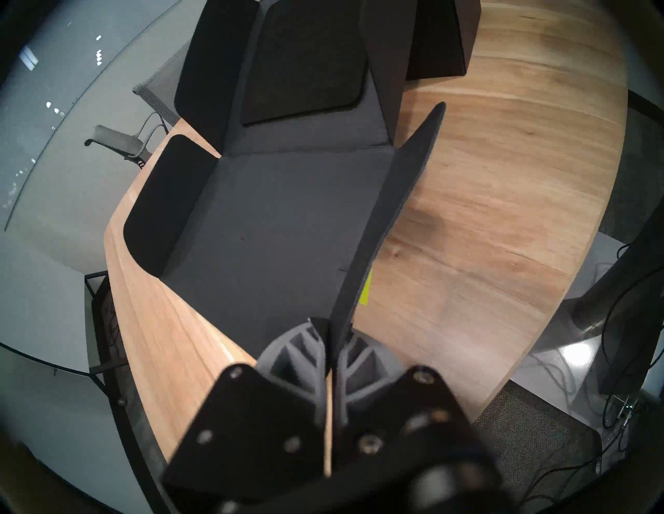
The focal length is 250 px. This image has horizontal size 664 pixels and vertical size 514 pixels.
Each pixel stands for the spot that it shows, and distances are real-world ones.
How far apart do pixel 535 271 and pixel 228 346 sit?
0.266m

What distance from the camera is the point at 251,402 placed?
0.067m

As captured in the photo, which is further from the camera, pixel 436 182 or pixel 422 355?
pixel 436 182

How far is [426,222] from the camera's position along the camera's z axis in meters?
0.201

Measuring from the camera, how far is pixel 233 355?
0.235 metres

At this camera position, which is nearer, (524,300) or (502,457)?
(524,300)

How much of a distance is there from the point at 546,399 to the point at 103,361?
2.583 m

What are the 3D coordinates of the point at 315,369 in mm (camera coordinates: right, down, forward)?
(-5, 41, 89)

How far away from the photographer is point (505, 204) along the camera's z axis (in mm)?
176

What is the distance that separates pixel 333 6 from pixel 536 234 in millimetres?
258

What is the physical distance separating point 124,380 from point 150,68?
8.221ft

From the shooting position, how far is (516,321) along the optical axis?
0.143 metres

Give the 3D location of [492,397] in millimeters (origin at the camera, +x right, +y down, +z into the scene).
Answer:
(96, 84, 132)

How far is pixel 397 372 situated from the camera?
83 mm

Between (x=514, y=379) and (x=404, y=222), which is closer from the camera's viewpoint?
(x=404, y=222)

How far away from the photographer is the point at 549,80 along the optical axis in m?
0.198

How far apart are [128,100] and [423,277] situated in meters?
2.715

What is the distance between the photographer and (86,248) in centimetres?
194.8

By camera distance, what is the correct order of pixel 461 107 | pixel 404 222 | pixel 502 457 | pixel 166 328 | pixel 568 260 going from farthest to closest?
1. pixel 502 457
2. pixel 166 328
3. pixel 461 107
4. pixel 404 222
5. pixel 568 260

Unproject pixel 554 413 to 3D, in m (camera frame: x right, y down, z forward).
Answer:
(0.639, 0.455, 0.562)

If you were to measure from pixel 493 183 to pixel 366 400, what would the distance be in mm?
193

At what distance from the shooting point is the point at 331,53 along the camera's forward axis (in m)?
0.199

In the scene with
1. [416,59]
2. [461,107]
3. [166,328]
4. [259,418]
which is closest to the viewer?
[259,418]
